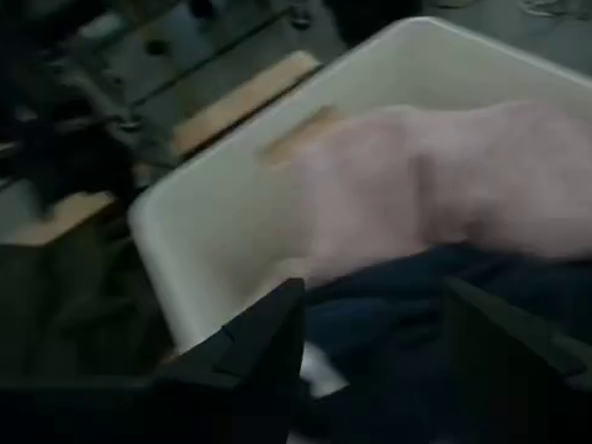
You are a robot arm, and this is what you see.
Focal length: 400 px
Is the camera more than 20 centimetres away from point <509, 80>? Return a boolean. true
